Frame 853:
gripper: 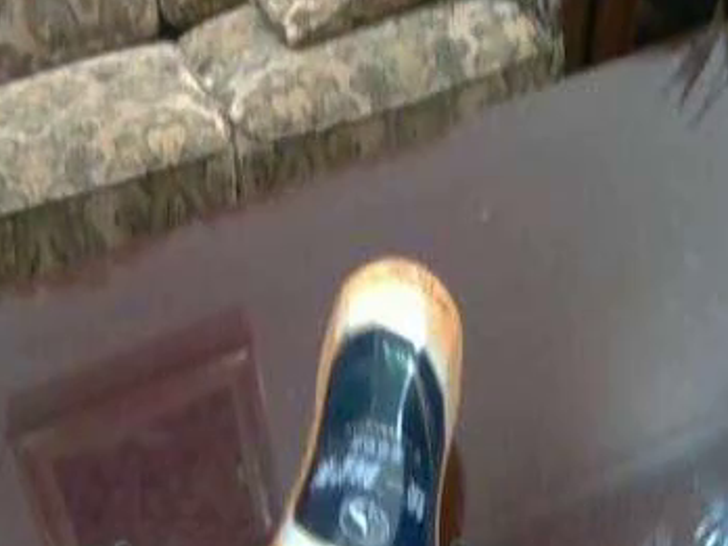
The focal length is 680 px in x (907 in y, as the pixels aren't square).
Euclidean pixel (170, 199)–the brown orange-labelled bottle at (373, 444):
764 millimeters
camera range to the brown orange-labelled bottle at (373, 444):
245 millimeters
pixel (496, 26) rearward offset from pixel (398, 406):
881 millimeters
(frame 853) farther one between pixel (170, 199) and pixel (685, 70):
pixel (170, 199)
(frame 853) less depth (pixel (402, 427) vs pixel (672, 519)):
pixel (402, 427)
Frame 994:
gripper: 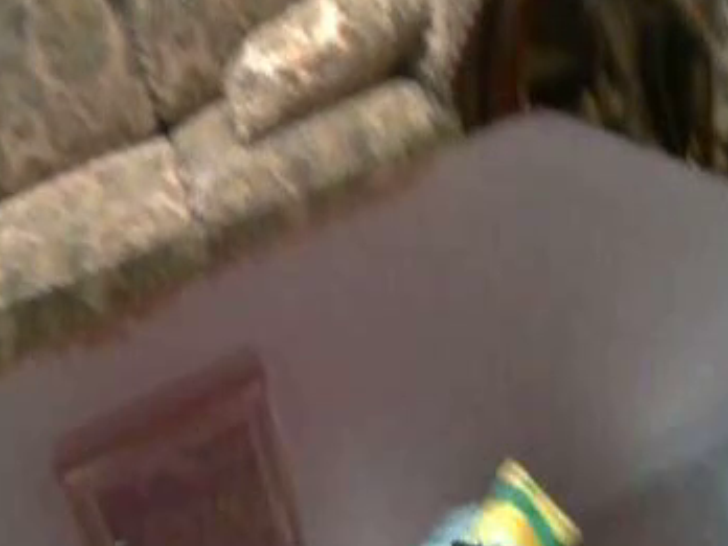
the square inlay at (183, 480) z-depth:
590 millimeters
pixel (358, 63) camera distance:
1441 millimeters
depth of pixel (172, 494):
580 millimeters
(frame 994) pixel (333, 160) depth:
1331 millimeters
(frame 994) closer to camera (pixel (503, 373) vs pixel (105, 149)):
pixel (503, 373)
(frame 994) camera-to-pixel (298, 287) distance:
823 millimeters
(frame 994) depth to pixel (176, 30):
1728 millimeters
